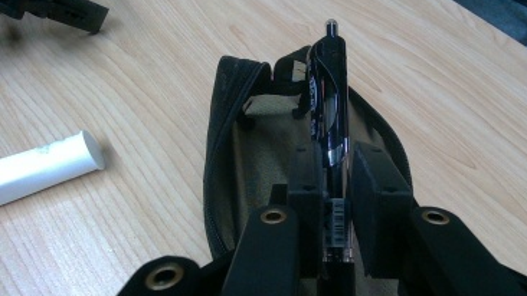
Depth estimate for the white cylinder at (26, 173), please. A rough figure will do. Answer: ~18 centimeters
